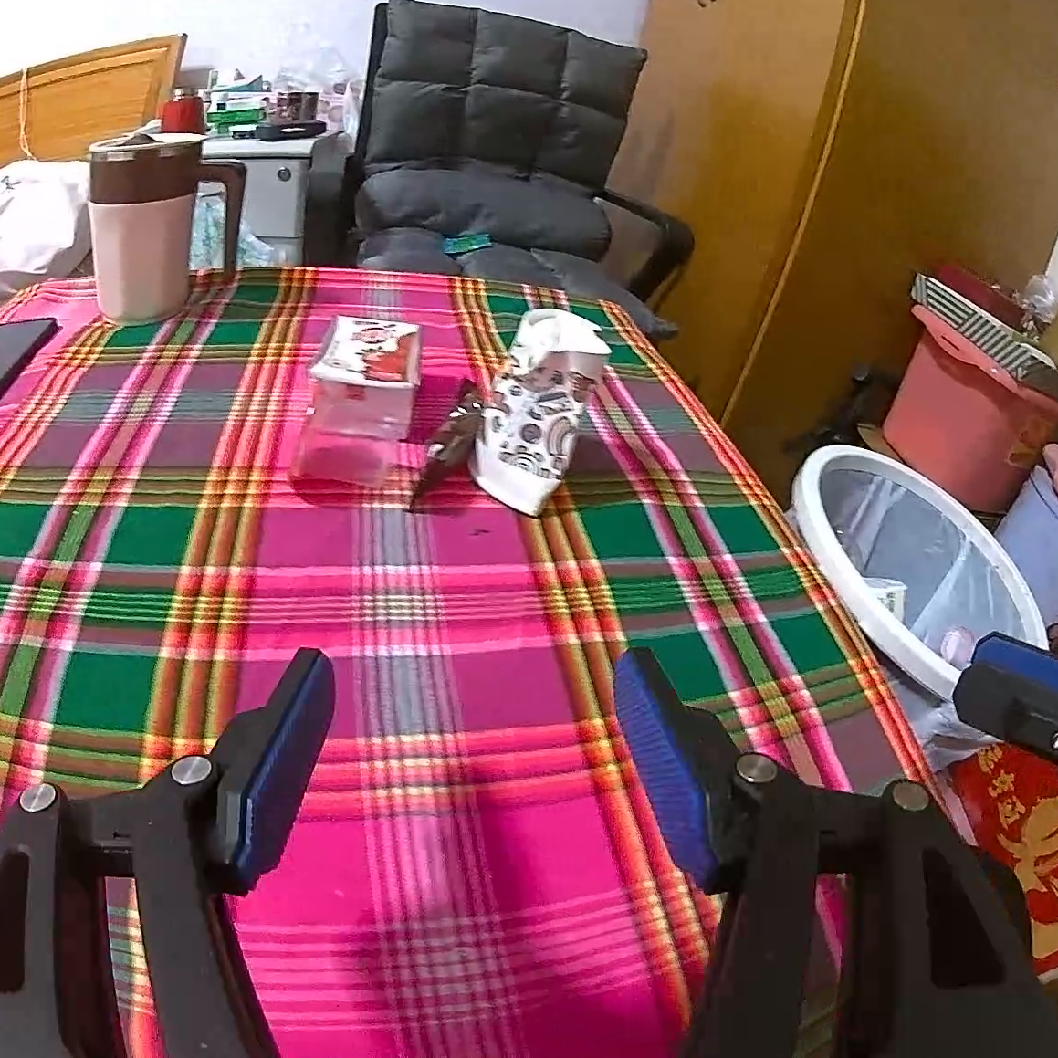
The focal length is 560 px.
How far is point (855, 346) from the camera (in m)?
0.62
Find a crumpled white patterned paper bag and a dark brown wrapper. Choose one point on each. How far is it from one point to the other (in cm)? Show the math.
Crumpled white patterned paper bag: pixel (537, 418), depth: about 24.2 cm
Dark brown wrapper: pixel (450, 441), depth: about 25.7 cm
Offset in the image plane: about 3.9 cm
Depth offset = 25.7 - 24.2 = 1.5 cm
Total distance = sqrt(offset in the image plane^2 + depth offset^2) = sqrt(3.9^2 + 1.5^2) = 4.2 cm
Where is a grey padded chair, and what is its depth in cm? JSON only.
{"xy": [494, 172], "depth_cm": 79.1}
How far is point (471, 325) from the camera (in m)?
0.40
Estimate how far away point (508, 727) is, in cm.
17.3
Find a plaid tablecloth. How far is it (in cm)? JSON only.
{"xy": [137, 529], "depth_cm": 20.6}
